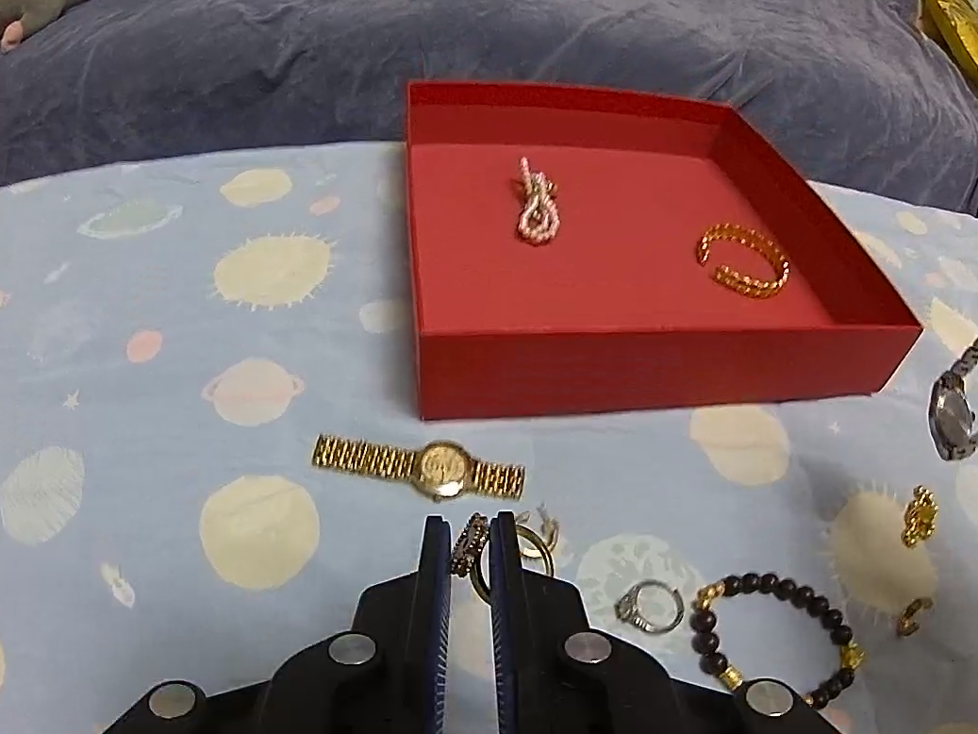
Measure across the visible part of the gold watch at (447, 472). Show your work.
Actual size: about 7.9 cm
Opposite edges: (319, 436), (521, 493)
Size in the image = sqrt((521 - 319)^2 + (493 - 436)^2) = 210 px
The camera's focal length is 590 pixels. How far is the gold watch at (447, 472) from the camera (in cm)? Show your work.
Distance = focal length * actual size / size in the image = 590 * 7.9 / 210 = 22.2 cm
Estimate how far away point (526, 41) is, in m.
0.712
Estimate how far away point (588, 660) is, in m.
0.074
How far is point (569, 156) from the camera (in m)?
0.381
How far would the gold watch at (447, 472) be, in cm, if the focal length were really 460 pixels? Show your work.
Distance = focal length * actual size / size in the image = 460 * 7.9 / 210 = 17.3 cm
